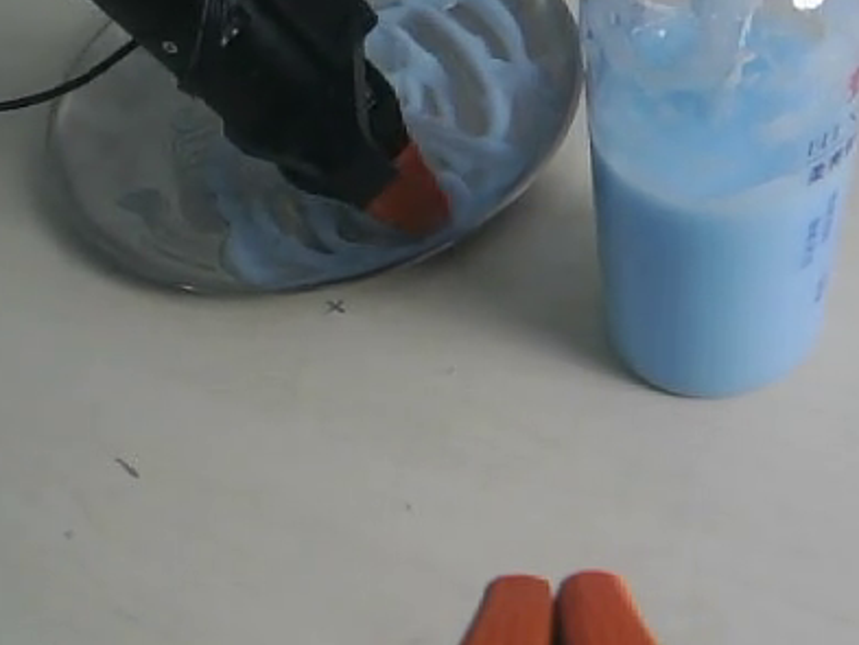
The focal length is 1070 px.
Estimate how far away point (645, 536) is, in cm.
38.9
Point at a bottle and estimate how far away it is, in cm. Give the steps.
Position in the image: (720, 160)
Edges: (591, 136), (857, 136)
Apparent size = 857 − 591 = 266 px
Physical size ≈ 8.0 cm
Distance = focal length × physical size ÷ apparent size = 1070 × 8.0 ÷ 266 = 32.2 cm
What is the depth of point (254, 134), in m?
0.423
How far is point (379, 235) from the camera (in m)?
0.482
